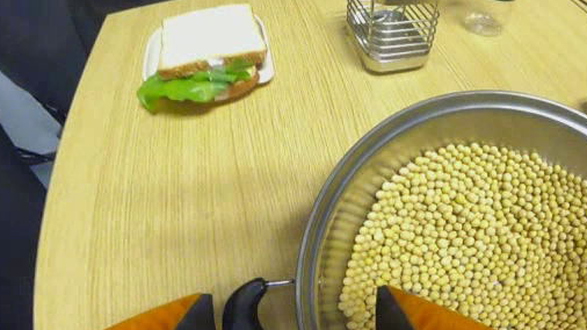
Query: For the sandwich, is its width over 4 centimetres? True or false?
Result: true
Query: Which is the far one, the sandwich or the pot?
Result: the sandwich
